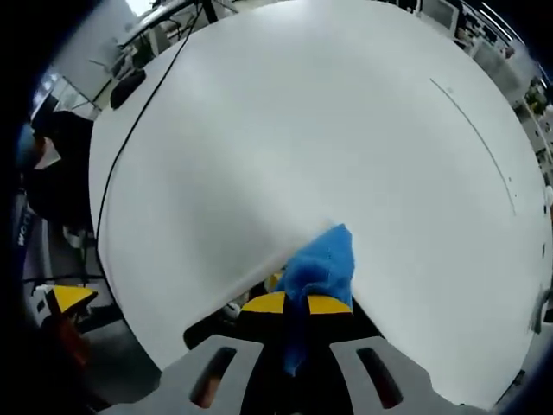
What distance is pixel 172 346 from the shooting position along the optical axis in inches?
4.96

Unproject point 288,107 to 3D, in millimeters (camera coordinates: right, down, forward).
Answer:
(1, -103, 162)

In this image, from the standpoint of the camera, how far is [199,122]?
0.167 metres

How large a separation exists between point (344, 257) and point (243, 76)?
0.741 feet

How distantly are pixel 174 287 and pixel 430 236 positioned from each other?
249 millimetres

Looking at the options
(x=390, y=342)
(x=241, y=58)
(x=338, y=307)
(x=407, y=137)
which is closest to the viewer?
(x=338, y=307)

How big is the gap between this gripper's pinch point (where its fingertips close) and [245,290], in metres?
0.045

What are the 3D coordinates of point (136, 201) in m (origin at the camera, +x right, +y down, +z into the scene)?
(-0.172, -0.011, 0.156)

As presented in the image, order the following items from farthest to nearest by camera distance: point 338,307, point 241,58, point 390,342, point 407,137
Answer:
point 241,58 → point 407,137 → point 390,342 → point 338,307

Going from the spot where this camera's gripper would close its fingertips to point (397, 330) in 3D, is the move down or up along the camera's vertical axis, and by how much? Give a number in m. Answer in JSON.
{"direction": "down", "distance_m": 0.057}

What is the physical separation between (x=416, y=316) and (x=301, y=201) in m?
0.160

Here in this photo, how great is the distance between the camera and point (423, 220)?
13.7 cm

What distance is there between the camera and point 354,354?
48 millimetres

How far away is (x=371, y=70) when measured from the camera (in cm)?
17.1

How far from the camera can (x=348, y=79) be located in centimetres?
16.8

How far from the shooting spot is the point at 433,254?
130 mm

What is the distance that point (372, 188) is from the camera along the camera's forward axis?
14.4 centimetres

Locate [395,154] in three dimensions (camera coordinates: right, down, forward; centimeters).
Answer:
(10.4, -5.4, 14.9)

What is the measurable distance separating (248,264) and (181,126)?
0.170 meters

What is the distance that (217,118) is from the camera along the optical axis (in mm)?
166

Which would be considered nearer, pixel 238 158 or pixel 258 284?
pixel 258 284

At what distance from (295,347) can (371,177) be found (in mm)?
145

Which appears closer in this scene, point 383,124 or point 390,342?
point 390,342

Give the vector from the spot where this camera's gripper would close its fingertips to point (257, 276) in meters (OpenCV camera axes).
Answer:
(-0.035, -0.004, 0.008)

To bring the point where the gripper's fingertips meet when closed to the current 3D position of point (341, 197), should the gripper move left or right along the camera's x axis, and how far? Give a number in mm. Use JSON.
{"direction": "right", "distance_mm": 33}

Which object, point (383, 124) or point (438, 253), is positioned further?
point (383, 124)

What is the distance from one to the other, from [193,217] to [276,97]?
0.146 m
